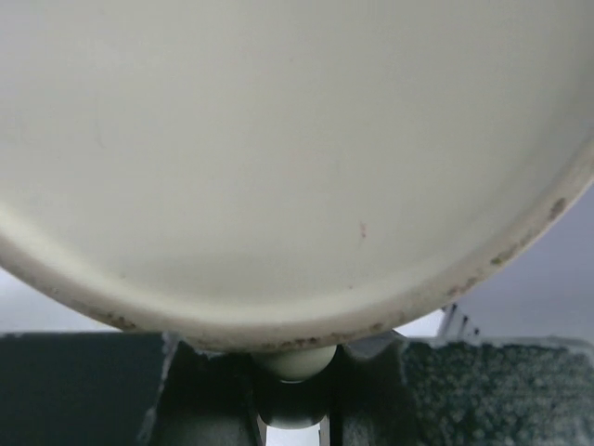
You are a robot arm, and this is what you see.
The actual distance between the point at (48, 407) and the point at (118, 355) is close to 0.006 m.
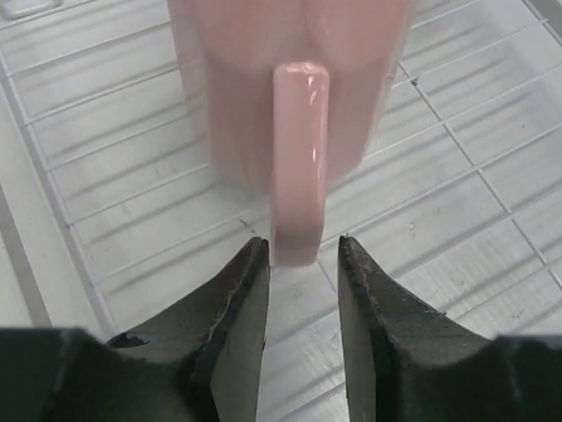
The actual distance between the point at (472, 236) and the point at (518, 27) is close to 0.147 m.
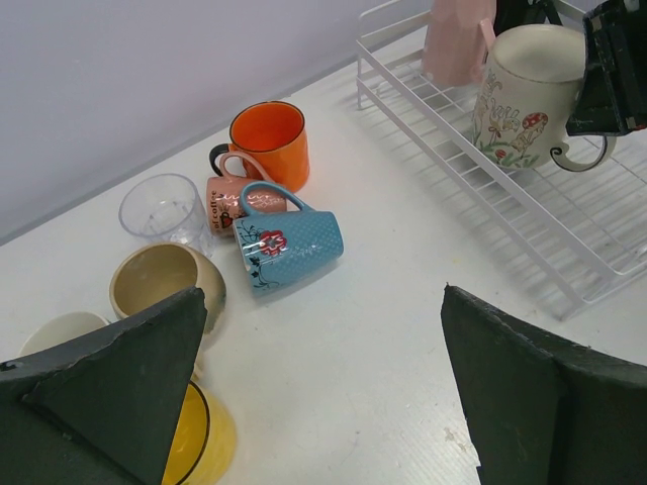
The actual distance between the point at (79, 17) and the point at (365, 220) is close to 0.389 m.
